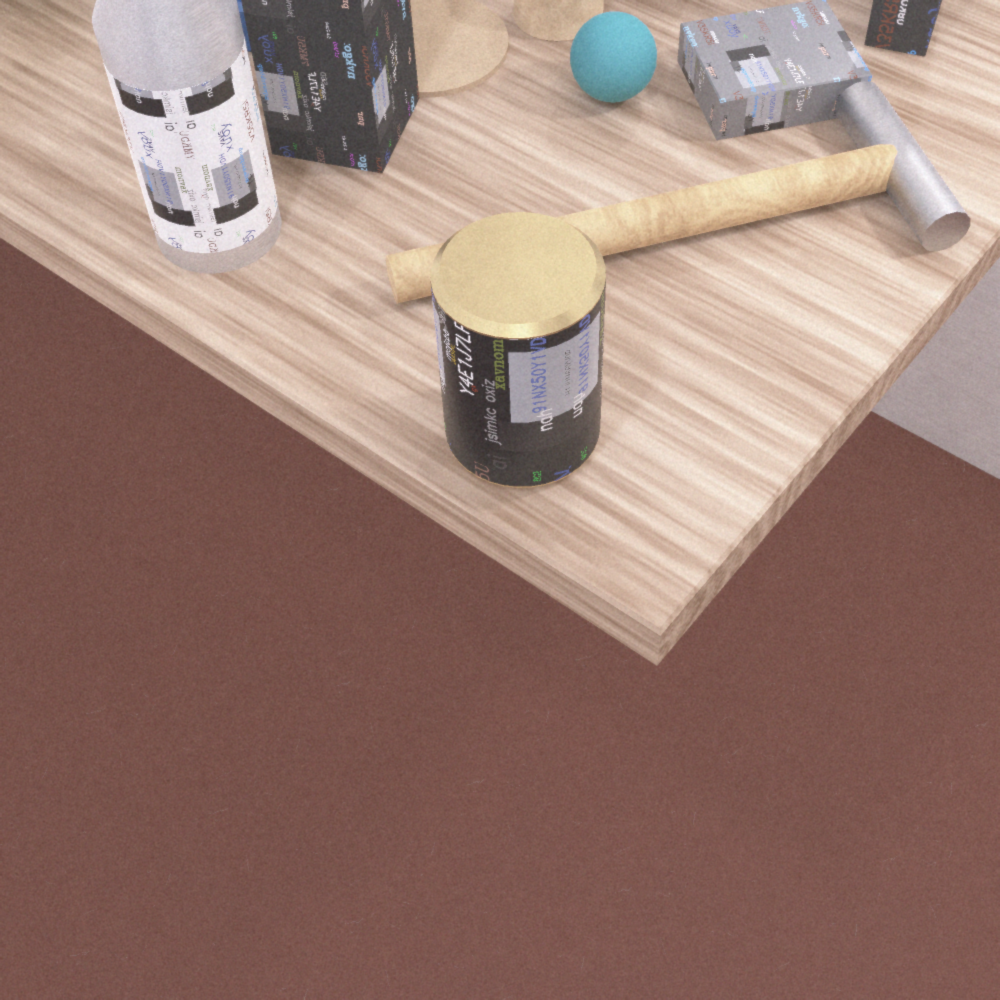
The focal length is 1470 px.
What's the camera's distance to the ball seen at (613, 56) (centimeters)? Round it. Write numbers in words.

Eighty-one centimetres.

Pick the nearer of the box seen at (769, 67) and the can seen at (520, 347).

The can.

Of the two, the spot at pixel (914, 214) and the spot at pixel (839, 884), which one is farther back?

The spot at pixel (839, 884).

